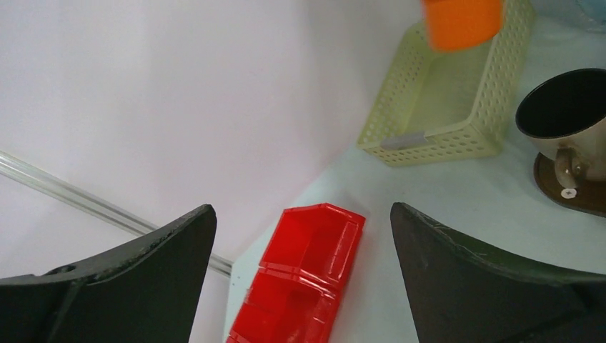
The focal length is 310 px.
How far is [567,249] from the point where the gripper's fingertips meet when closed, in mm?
282

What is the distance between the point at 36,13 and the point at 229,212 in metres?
0.544

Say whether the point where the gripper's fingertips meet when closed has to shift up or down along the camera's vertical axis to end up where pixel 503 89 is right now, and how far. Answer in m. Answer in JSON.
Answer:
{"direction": "up", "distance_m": 0.126}

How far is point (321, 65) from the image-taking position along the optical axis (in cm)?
63.7

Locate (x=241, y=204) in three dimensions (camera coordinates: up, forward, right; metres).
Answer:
(-0.084, 0.792, -0.163)

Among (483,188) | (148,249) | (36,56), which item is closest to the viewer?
(148,249)

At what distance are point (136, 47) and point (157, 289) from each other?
2.090 feet

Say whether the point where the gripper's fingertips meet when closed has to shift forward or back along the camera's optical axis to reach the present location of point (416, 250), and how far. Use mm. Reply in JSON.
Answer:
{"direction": "back", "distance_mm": 36}

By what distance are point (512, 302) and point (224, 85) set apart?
652 millimetres

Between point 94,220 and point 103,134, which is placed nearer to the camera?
point 103,134

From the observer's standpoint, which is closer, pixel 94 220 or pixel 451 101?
pixel 451 101

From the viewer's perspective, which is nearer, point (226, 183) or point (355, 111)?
point (355, 111)

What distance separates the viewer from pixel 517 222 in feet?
1.078

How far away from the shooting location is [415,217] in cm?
11.7

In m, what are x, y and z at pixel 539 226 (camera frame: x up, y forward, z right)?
(-0.055, 0.309, 0.238)

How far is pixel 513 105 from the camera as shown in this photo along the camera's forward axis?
41.2 cm

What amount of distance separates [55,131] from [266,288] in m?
0.565

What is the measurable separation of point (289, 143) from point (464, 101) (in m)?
0.374

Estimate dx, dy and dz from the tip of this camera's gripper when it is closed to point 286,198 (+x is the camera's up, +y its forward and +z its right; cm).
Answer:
(-4.9, 64.3, -4.7)

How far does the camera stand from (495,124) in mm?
382

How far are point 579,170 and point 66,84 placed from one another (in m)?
0.806

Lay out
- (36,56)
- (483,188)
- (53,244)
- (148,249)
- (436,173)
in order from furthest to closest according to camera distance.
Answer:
(53,244), (36,56), (436,173), (483,188), (148,249)

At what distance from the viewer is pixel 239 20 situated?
0.584 meters

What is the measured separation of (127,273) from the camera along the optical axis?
7.7cm

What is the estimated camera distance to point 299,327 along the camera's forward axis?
0.505 meters

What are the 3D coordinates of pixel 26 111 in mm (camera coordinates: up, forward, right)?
(126, 630, -577)

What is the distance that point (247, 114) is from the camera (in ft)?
2.218
